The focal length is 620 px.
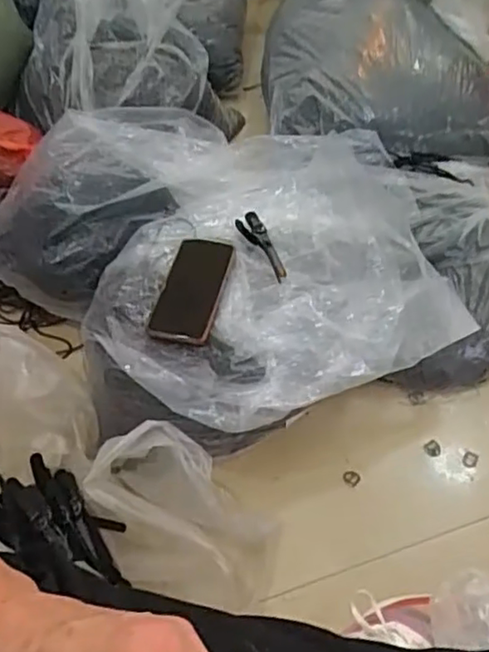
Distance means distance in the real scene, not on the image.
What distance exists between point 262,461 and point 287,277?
24.9 centimetres

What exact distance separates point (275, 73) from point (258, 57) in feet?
0.782

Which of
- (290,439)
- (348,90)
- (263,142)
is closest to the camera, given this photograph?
(290,439)

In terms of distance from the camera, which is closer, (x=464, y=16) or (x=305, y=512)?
(x=305, y=512)

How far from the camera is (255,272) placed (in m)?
0.827

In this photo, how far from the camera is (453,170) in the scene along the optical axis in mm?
1078

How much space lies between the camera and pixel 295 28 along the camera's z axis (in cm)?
121.4

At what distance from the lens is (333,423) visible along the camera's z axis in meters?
0.877

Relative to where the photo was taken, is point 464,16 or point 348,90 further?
point 464,16

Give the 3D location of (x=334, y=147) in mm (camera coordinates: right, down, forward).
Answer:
(149, -293, 1013)

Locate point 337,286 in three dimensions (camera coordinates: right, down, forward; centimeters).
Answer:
(11.8, -5.1, 78.7)

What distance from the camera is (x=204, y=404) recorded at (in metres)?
0.723

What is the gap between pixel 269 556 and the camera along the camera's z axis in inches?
29.65

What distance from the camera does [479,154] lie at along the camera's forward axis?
1184mm

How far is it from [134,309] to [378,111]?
67.1cm

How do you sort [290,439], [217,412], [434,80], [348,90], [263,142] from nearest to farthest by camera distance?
1. [217,412]
2. [290,439]
3. [263,142]
4. [348,90]
5. [434,80]

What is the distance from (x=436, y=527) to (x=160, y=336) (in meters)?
0.417

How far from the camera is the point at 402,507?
795mm

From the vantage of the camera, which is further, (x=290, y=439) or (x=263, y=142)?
(x=263, y=142)

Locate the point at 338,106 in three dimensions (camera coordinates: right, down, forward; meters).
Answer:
(0.165, -0.384, 1.081)

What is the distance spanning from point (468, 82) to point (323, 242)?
651 millimetres

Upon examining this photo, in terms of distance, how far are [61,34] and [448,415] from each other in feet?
3.225

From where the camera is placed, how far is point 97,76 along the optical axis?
116.6 centimetres
